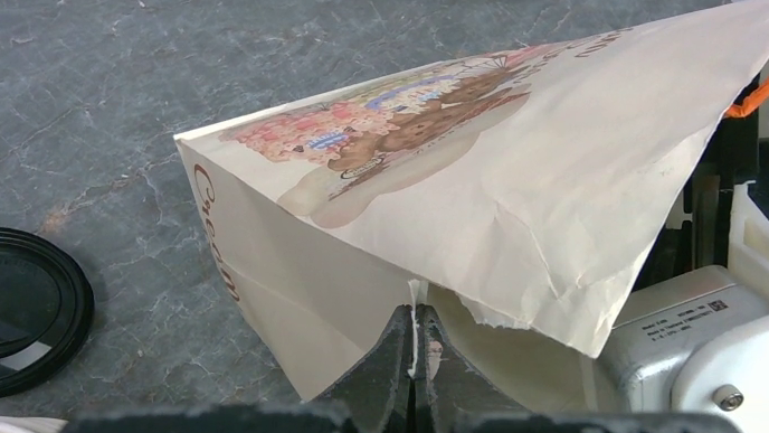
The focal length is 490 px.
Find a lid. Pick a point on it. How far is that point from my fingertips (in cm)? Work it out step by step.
Where the fingertips would meet: pixel (414, 317), depth ≈ 14.9 cm
Lid: pixel (17, 297), depth ≈ 27.3 cm
Forward = object depth − fingertip depth = 27.3 − 14.9 = 12.4 cm
Right of the fingertips ≈ -22.8 cm
Down from the fingertips ≈ 0.4 cm
Total distance = √(forward² + right² + down²) = √(12.4² + (-22.8)² + 0.4²) = 26.0 cm
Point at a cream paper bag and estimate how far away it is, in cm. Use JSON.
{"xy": [477, 176], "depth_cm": 14.6}
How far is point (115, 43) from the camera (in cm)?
36.4
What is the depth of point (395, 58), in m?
0.444
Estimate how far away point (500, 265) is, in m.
0.122
